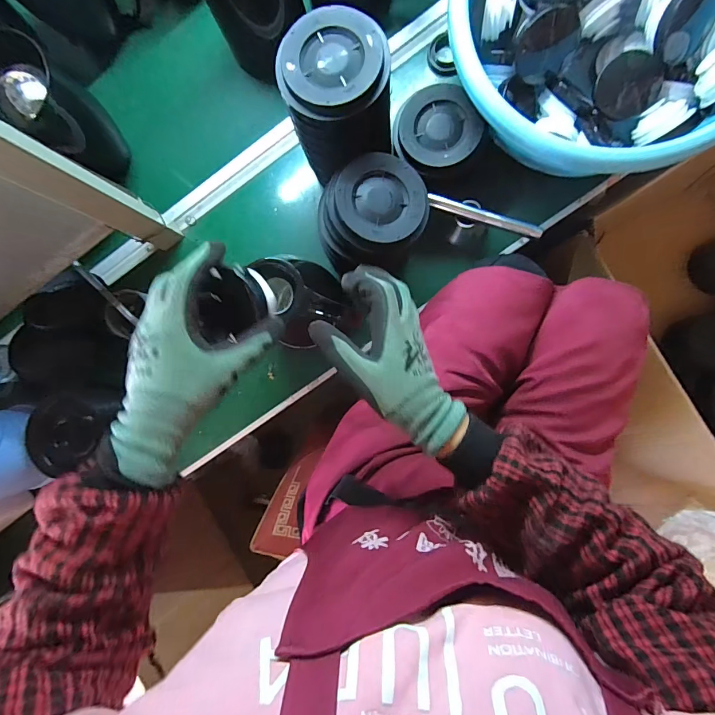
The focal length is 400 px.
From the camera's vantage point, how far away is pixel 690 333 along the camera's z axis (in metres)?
0.856

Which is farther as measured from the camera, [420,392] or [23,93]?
[23,93]

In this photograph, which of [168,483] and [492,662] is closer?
[492,662]

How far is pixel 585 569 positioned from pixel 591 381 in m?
0.247

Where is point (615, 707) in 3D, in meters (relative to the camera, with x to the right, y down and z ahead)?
(0.130, 0.176, 0.201)

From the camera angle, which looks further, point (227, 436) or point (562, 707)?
point (227, 436)

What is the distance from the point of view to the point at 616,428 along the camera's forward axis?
493 millimetres

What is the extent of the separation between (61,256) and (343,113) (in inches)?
17.84

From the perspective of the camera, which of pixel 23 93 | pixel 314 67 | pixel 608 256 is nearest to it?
pixel 314 67

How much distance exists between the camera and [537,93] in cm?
52.4

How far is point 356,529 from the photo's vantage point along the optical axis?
0.392m

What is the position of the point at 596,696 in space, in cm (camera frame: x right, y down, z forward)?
(12.0, 17.0, 20.1)

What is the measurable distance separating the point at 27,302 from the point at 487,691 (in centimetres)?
72.6

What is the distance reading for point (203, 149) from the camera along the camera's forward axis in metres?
0.661

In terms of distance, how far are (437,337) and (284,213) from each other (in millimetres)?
319

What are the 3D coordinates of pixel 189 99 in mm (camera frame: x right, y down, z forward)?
(-261, -402, 622)

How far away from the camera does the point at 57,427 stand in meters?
0.560

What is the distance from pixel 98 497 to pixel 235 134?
0.597 metres

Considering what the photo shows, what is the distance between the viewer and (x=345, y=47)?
1.347 feet

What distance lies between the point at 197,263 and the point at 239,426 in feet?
1.228

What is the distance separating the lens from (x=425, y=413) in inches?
13.30

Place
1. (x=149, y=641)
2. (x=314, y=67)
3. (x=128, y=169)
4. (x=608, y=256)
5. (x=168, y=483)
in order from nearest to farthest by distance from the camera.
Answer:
1. (x=168, y=483)
2. (x=149, y=641)
3. (x=314, y=67)
4. (x=128, y=169)
5. (x=608, y=256)

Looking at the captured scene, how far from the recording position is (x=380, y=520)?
40.7 centimetres
